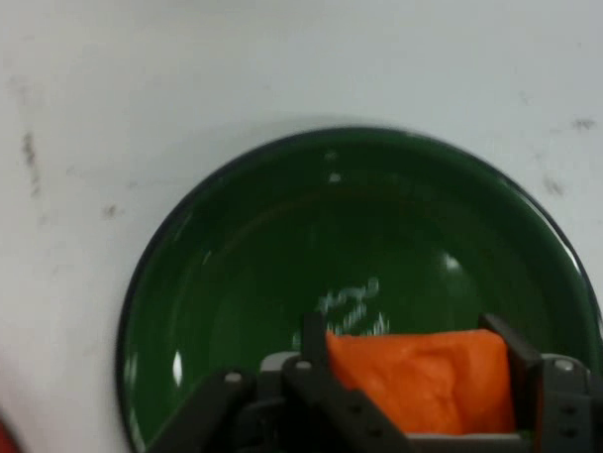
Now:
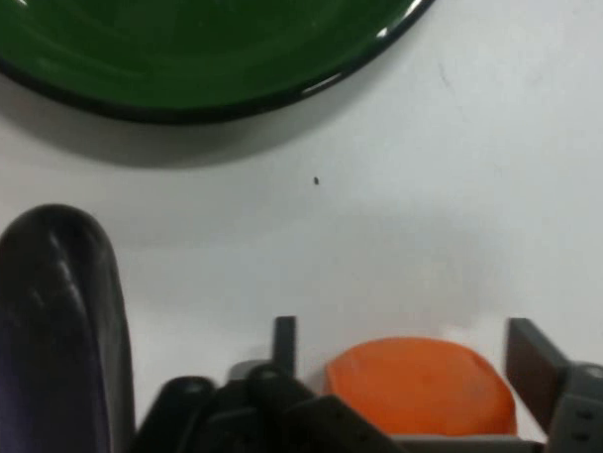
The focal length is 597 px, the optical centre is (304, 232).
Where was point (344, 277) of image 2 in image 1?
out of view
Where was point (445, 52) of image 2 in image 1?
out of view
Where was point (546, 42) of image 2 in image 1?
out of view
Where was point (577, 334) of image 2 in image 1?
out of view
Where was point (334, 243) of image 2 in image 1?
out of view
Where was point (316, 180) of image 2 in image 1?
out of view
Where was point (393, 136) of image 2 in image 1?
out of view
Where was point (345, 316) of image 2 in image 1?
out of view
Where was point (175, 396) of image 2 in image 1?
on the gripper
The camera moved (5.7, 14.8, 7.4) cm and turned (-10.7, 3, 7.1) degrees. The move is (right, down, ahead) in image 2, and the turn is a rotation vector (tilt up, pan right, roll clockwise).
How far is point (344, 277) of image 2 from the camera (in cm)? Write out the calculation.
Same point in image 1: out of view, so can't triangulate
Depth by eye ≈ 23.0 cm
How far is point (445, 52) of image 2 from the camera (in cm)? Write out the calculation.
Same point in image 1: out of view, so can't triangulate
Depth by eye ≈ 23.5 cm
